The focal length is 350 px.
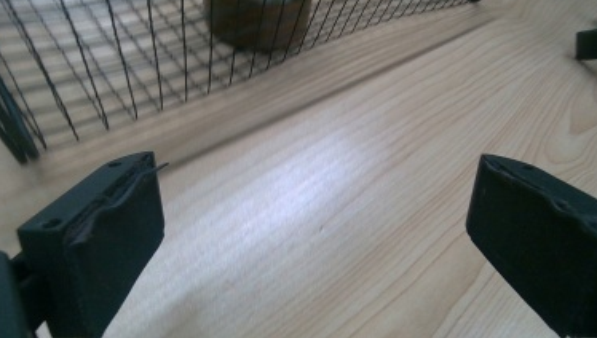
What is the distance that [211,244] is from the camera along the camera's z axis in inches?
5.90

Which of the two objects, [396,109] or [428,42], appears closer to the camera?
[396,109]

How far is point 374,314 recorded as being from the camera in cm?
14.8

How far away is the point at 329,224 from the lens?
0.167 metres

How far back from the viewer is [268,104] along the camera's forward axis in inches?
7.89

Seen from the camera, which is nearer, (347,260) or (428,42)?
(347,260)

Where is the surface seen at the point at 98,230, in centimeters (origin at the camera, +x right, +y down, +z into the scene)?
(-3.9, 1.2, 6.6)

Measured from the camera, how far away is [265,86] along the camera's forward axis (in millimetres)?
207

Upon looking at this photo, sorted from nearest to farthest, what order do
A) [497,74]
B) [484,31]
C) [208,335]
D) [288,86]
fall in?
[208,335] < [288,86] < [497,74] < [484,31]

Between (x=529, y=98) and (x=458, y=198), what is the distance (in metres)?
0.126

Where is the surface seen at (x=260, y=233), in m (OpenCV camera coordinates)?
(-0.017, 0.029, 0.157)

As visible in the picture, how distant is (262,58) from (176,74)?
0.055 meters

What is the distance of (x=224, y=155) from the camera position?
0.576ft

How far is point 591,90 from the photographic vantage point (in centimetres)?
28.1

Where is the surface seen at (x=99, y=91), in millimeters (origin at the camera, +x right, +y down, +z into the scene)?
(-104, -41, 180)

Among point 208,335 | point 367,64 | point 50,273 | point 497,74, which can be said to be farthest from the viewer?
point 497,74

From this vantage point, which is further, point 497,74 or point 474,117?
point 497,74

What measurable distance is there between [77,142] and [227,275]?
9.6 centimetres

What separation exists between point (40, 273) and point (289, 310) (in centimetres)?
10.0

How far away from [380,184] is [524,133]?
0.123 meters

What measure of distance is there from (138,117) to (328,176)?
103 mm

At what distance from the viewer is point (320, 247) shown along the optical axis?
6.28 inches

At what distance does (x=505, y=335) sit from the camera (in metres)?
0.155
